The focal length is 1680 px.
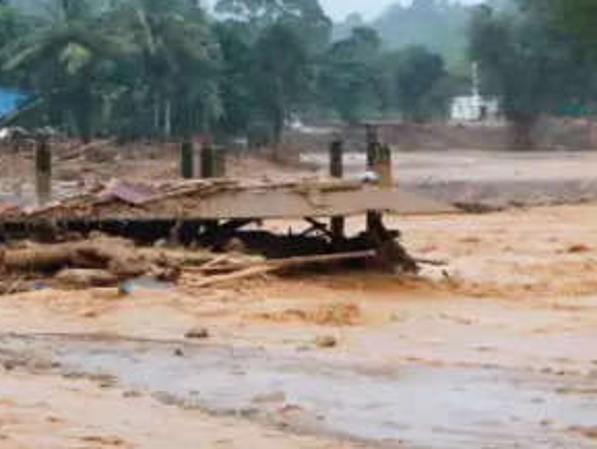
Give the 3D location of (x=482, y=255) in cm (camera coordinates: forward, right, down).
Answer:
(2743, 301, 51)

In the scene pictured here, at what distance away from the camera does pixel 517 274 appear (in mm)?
24027

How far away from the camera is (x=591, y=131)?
77.7 meters

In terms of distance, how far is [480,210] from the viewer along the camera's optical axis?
124ft

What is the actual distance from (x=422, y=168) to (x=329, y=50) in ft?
66.9

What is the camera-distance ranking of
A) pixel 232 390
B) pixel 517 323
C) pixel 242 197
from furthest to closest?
pixel 242 197, pixel 517 323, pixel 232 390

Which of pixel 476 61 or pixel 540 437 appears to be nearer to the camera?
pixel 540 437

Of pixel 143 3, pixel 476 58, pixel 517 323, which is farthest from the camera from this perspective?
pixel 476 58

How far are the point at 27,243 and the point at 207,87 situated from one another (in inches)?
1573

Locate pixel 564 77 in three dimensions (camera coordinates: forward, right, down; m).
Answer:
(76.11, 12.12, -6.67)

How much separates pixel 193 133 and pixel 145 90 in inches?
102

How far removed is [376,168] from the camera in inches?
1120

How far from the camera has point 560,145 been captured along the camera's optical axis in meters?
77.0

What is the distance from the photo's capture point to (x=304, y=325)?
17903 millimetres

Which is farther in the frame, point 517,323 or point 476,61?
point 476,61

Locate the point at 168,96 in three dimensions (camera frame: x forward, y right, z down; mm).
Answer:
(61243, -4731, -4663)

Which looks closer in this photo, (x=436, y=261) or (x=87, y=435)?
(x=87, y=435)

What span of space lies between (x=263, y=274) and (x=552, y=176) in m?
32.6

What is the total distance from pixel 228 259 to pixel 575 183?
2601 cm

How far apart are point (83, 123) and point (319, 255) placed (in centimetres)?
4056

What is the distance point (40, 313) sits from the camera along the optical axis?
61.9 ft

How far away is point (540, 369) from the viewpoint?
14699 millimetres

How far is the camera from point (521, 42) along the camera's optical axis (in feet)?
246
